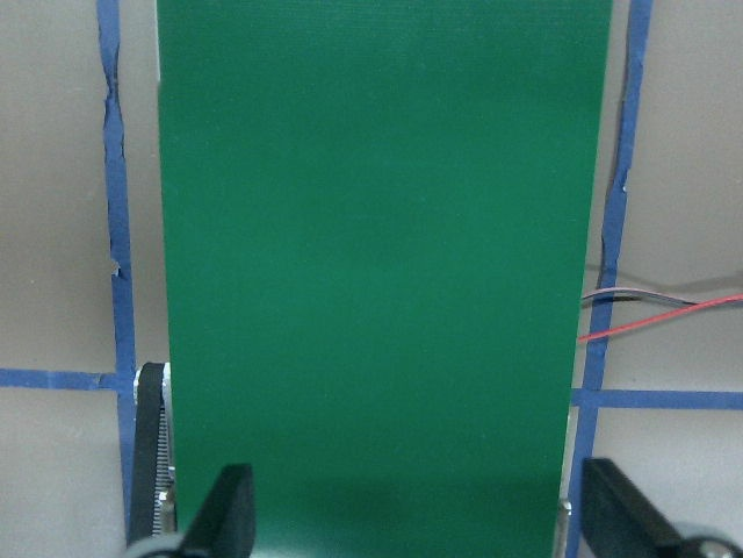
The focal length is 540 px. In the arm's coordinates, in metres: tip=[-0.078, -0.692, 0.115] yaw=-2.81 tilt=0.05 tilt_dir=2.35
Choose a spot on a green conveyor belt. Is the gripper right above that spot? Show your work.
Green conveyor belt: at (377, 162)
Going straight down, the gripper lands at: (402, 413)
Offset right in the picture: about -0.007 m
Offset up in the picture: about 0.092 m
Picture right, in the arm's axes = (cos(yaw), sin(yaw)) = (cos(-2.81), sin(-2.81)) = (-0.946, -0.326)
Picture up, in the arm's axes = (-sin(yaw), cos(yaw)) = (0.326, -0.946)
Move = offset right * picture right + offset up * picture up = -0.007 * (-0.946, -0.326) + 0.092 * (0.326, -0.946) = (0.037, -0.085) m
Goal = tip + move = (-0.078, -0.692) + (0.037, -0.085) = (-0.041, -0.777) m
Distance to move = sqrt(0.037^2 + (-0.085)^2) = 0.093 m
Lined up (within 0.02 m)? 0.093 >= 0.02, so no
